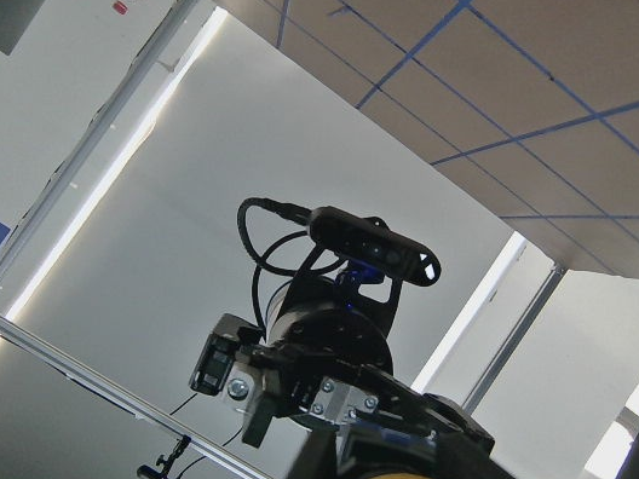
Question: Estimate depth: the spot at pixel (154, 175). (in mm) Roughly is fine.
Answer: 2523

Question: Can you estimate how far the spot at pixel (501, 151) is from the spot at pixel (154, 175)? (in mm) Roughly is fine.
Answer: 1811

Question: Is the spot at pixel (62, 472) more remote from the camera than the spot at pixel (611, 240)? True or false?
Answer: True

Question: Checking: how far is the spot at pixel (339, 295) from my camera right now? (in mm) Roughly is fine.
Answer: 337

